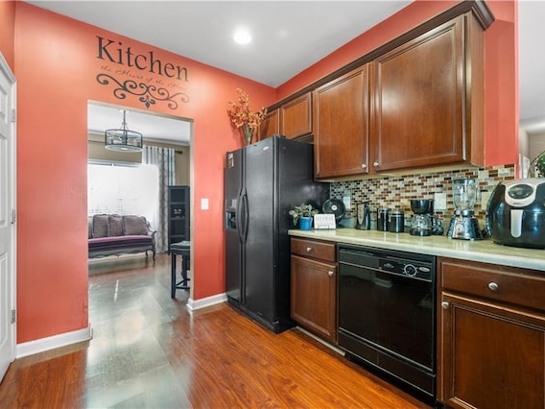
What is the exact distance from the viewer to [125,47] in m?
2.53

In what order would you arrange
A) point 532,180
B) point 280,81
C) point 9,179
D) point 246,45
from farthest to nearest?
point 280,81, point 246,45, point 9,179, point 532,180

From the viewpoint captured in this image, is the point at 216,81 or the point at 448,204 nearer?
the point at 448,204

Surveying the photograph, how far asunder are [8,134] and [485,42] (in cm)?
335

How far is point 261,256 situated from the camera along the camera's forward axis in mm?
2513

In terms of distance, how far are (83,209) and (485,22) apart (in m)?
3.30

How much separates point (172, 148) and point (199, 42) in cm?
418

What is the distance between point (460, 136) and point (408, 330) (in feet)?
3.98

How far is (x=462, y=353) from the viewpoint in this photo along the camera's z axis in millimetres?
1360

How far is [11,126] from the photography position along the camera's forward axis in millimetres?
1935

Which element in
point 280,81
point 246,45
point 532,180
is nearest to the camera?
point 532,180

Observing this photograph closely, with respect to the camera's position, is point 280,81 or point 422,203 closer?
point 422,203

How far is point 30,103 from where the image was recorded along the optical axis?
209 cm

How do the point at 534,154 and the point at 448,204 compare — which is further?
the point at 534,154

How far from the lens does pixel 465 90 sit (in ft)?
5.30

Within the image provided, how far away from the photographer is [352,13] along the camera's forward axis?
227 cm

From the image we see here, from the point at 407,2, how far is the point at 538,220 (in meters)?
1.90

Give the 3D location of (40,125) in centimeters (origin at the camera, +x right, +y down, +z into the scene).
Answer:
(-186, -64, 212)

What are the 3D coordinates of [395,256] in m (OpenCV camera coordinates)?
(0.75, 0.32, 1.62)

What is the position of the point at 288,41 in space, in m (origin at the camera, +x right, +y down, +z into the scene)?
(0.16, -1.61, 2.63)

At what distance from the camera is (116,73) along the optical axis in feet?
8.13

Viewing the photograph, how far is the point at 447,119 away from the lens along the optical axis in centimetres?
170

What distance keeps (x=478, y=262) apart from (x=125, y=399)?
2.09 metres
